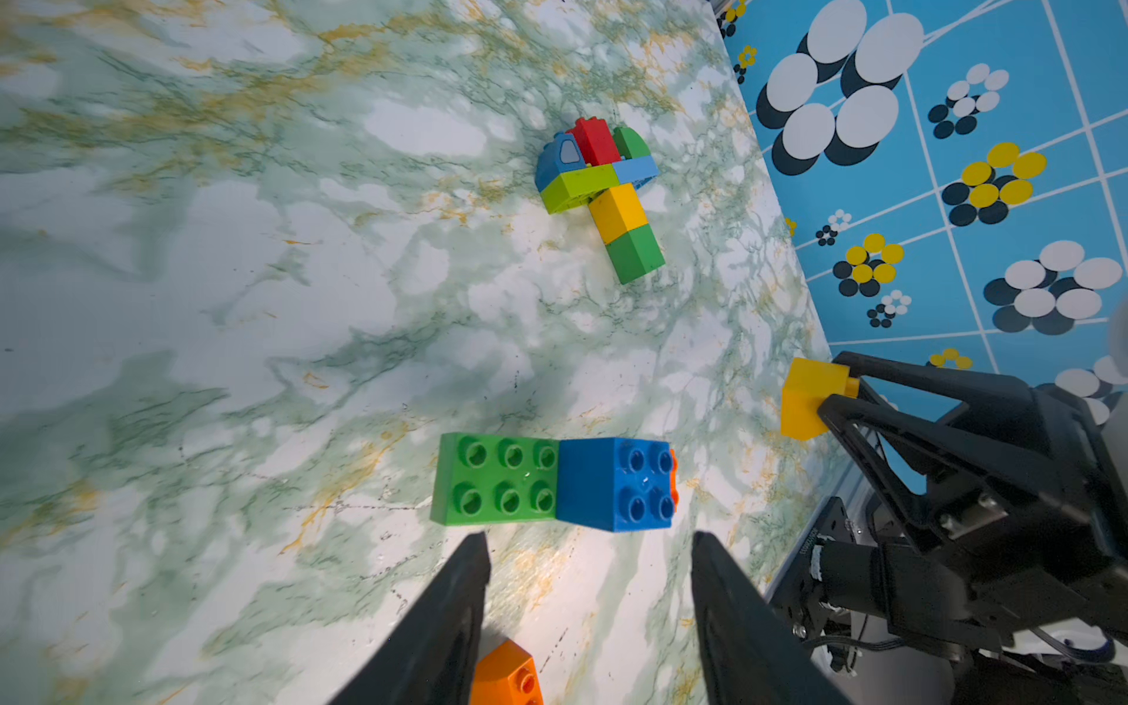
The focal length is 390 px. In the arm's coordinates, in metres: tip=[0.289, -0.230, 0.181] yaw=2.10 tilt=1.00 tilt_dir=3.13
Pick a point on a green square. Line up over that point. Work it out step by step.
Green square: at (495, 476)
Where the gripper would land: (394, 515)
Error right in the image ≈ 0.012 m
Error up in the image ≈ 0.018 m
Image right, in the arm's axes = (cos(yaw), sin(yaw)) = (cos(2.10), sin(2.10)) = (-0.505, 0.863)
Image up, in the arm's axes = (-sin(yaw), cos(yaw)) = (-0.863, -0.505)
Move = error right × image right + error up × image up = 0.012 × (-0.505, 0.863) + 0.018 × (-0.863, -0.505) = (-0.022, 0.001) m
New position = tip + move = (0.289, -0.230) + (-0.022, 0.001) = (0.267, -0.229) m
Distance to move = √((-0.022)² + 0.001²) = 0.022 m
Lined up before moving (within 0.02 m)? 0.022 ≥ 0.02, so no
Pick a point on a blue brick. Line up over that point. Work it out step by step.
Blue brick: at (613, 480)
Where the gripper would land: (394, 515)
Error right in the image ≈ 0.041 m
Error up in the image ≈ 0.017 m
Image right, in the arm's axes = (cos(yaw), sin(yaw)) = (cos(2.10), sin(2.10)) = (-0.505, 0.863)
Image up, in the arm's axes = (-sin(yaw), cos(yaw)) = (-0.863, -0.505)
Move = error right × image right + error up × image up = 0.041 × (-0.505, 0.863) + 0.017 × (-0.863, -0.505) = (-0.035, 0.027) m
New position = tip + move = (0.289, -0.230) + (-0.035, 0.027) = (0.254, -0.203) m
Distance to move = √((-0.035)² + 0.027²) = 0.044 m
Lined up before moving (within 0.02 m)? 0.044 ≥ 0.02, so no
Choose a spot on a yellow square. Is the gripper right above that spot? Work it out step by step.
Yellow square: at (617, 207)
Where the gripper would land: (394, 515)
Error right in the image ≈ 0.138 m
Error up in the image ≈ 0.225 m
Image right, in the arm's axes = (cos(yaw), sin(yaw)) = (cos(2.10), sin(2.10)) = (-0.505, 0.863)
Image up, in the arm's axes = (-sin(yaw), cos(yaw)) = (-0.863, -0.505)
Move = error right × image right + error up × image up = 0.138 × (-0.505, 0.863) + 0.225 × (-0.863, -0.505) = (-0.264, 0.005) m
New position = tip + move = (0.289, -0.230) + (-0.264, 0.005) = (0.025, -0.225) m
Distance to move = √((-0.264)² + 0.005²) = 0.264 m
Lined up (within 0.02 m)? 0.264 ≥ 0.02, so no
